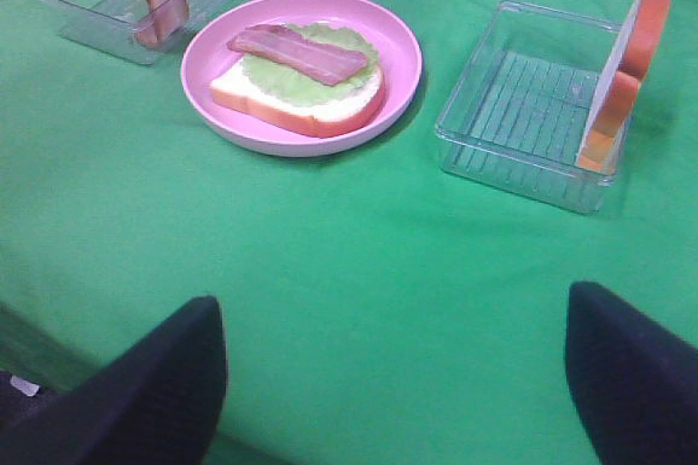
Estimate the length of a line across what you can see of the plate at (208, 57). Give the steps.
Real span ≈ 20.1 cm
Edges: (181, 74), (419, 74)
Apparent span = 419 - 181 = 238 px
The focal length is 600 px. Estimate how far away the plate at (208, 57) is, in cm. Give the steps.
Distance from the camera = focal length * real span / apparent span = 600 * 20.1 / 238 = 50.7 cm
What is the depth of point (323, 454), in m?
0.34
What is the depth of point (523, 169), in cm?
44.3
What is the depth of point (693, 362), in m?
0.09
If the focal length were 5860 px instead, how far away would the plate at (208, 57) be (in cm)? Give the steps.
Distance from the camera = focal length * real span / apparent span = 5860 * 20.1 / 238 = 494.9 cm
